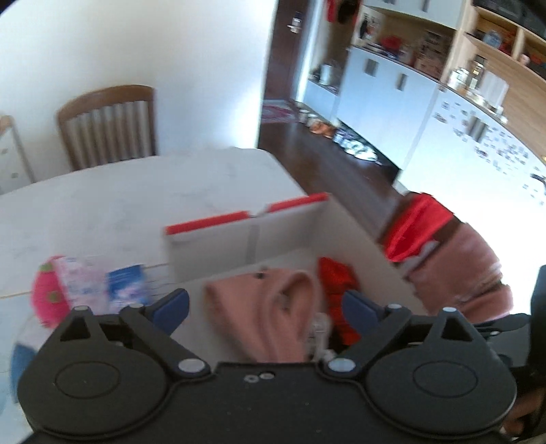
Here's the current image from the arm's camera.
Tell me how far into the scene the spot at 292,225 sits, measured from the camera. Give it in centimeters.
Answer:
33.5 centimeters.
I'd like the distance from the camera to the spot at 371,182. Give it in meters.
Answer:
1.922 meters.
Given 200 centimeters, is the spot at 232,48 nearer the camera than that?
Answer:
Yes.
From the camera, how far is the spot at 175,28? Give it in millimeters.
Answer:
737 millimeters.
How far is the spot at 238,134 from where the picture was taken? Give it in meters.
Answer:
1.277 meters.
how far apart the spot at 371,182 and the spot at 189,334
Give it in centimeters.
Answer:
196.4 centimeters.
